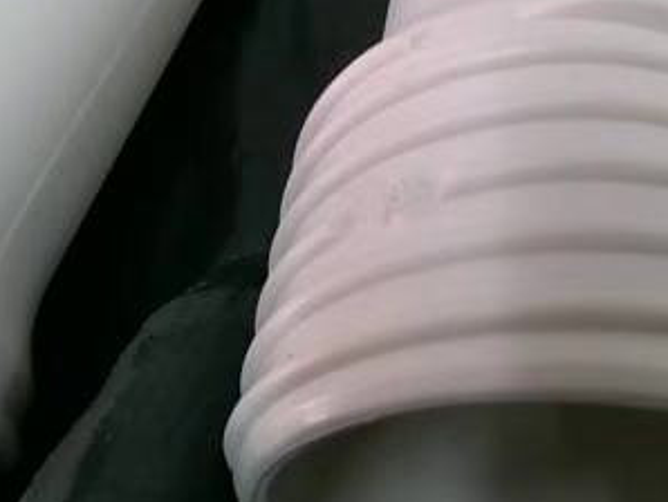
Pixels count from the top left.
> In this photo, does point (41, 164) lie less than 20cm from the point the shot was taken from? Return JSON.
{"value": true}
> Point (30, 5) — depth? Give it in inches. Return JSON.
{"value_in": 3.9}
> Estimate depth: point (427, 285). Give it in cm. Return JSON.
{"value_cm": 5.3}
